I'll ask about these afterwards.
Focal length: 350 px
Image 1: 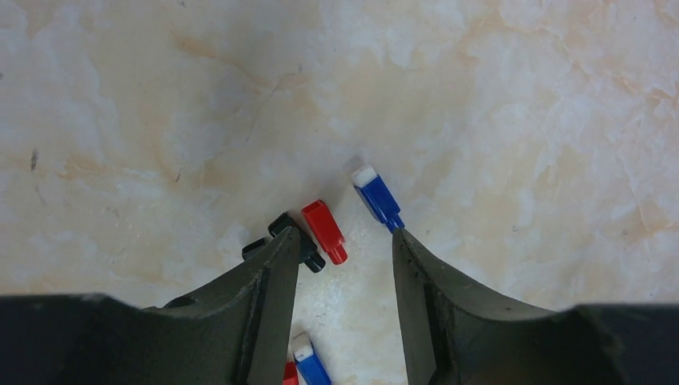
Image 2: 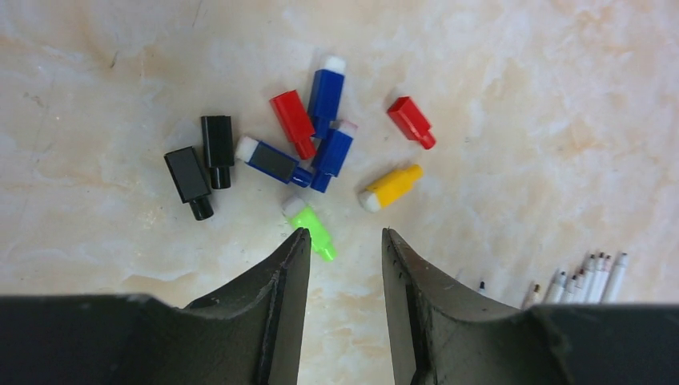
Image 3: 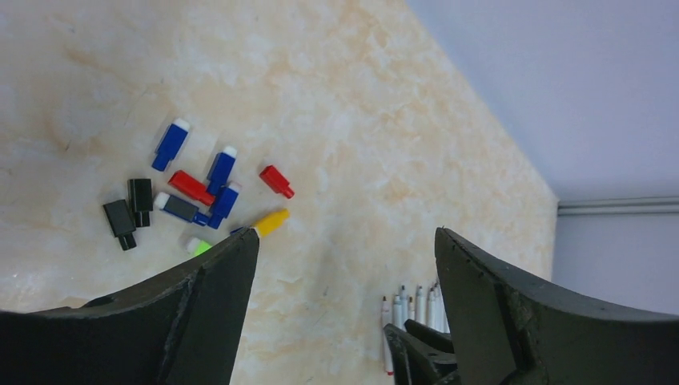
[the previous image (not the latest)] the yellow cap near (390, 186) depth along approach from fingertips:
4.9cm
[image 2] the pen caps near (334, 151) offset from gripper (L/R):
left 0.6cm
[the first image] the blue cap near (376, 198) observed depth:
18.0cm
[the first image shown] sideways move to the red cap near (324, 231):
left 1.0cm
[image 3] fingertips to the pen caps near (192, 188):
15.7cm
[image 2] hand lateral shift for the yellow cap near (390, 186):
right 2.6cm
